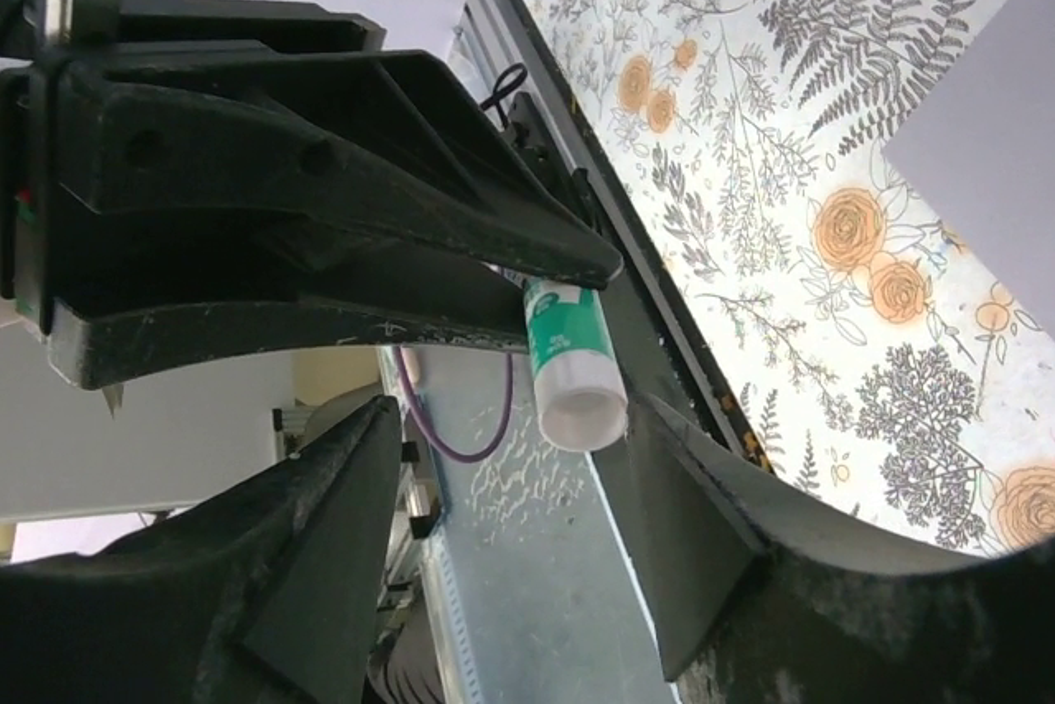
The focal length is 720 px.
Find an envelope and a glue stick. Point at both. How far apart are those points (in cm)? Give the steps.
Envelope: pixel (1052, 144), depth ~ 25.8 cm
Glue stick: pixel (581, 398), depth ~ 14.8 cm
Offset across the image ~ 19.9 cm
Depth offset = 25.8 - 14.8 = 11.0 cm
Total distance = sqrt(offset across the image**2 + depth offset**2) = sqrt(19.9**2 + 11.0**2) = 22.7 cm
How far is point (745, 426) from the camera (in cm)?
40.0
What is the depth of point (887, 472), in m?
0.319
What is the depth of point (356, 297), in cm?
17.2
